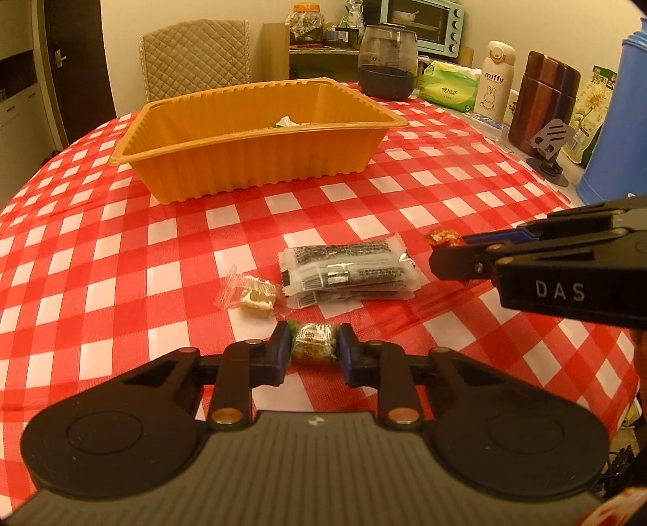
Of point (x=107, y=226) and point (x=95, y=96), which sits deeper in the scene?
Point (x=95, y=96) is further away.
Which is further off, point (x=233, y=308) or point (x=229, y=141)?
Point (x=229, y=141) is the farther one.
Tell me the distance from the viewpoint to point (x=92, y=364). Roughly is fine.
It's about 142 millimeters away.
